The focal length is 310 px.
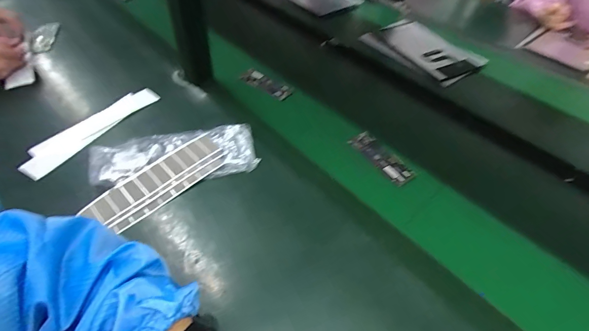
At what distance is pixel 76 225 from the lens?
0.336m

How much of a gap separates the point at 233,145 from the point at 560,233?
0.682 m

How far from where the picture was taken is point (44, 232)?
297 mm

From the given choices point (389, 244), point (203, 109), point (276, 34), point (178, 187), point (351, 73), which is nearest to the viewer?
point (389, 244)

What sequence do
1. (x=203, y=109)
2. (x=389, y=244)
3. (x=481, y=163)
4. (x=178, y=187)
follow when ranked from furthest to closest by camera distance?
(x=481, y=163), (x=203, y=109), (x=178, y=187), (x=389, y=244)

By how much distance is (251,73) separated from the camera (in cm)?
67.7

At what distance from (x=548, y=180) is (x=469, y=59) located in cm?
33.8

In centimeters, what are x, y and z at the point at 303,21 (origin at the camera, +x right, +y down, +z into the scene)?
(3.4, -56.0, 119.5)

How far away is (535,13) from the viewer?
0.953 metres

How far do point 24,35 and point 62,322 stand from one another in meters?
0.795

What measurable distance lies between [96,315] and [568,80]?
1.128 meters

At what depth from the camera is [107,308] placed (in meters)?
0.276

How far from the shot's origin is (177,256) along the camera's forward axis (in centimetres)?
40.4

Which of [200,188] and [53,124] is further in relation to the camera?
[53,124]

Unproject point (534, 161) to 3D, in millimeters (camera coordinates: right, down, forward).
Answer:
(507, -8, 650)

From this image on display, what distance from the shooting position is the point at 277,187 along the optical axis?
1.588 feet

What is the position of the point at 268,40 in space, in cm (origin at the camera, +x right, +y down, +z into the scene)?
(-10.6, -51.9, 127.2)

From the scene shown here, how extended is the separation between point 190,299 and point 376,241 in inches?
9.67

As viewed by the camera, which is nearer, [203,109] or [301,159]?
[301,159]

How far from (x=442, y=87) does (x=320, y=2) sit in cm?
62.2

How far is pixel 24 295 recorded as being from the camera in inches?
10.51

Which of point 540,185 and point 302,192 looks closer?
point 302,192

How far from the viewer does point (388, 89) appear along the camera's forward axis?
0.755 m
